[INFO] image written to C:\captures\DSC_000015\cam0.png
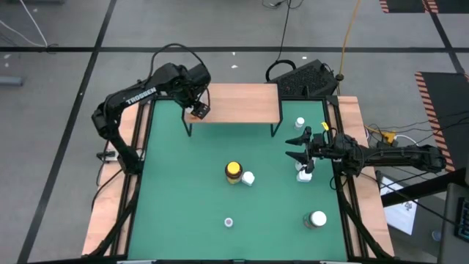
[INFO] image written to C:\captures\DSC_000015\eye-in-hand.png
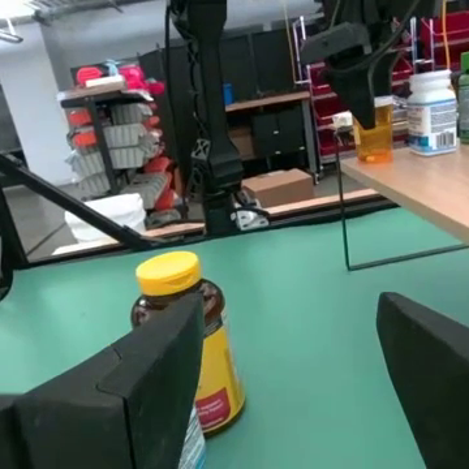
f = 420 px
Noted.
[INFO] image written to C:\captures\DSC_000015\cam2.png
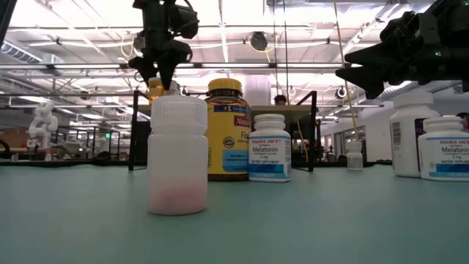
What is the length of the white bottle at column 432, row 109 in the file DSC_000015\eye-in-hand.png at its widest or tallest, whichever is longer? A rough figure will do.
about 79 millimetres
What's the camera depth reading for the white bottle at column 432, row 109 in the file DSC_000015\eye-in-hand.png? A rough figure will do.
about 405 millimetres
